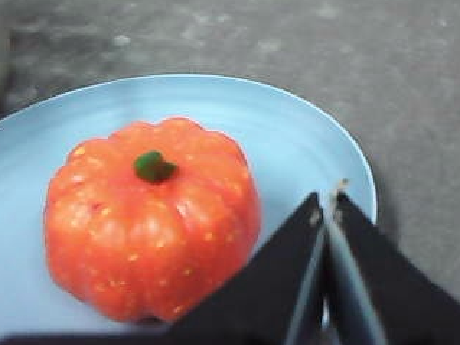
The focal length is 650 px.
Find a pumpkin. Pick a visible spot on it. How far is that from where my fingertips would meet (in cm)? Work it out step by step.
Where the fingertips would meet: pixel (326, 209), depth ≈ 13.4 cm
Pumpkin: pixel (153, 211), depth ≈ 22.6 cm
Ahead = object depth − fingertip depth = 22.6 − 13.4 = 9.2 cm
Right of the fingertips ≈ -6.0 cm
Down from the fingertips ≈ 1.8 cm
Distance = √(ahead² + right² + down²) = √(9.2² + (-6.0)² + 1.8²) = 11.1 cm
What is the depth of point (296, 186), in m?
0.311
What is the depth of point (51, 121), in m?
0.334
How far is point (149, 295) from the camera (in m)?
0.223
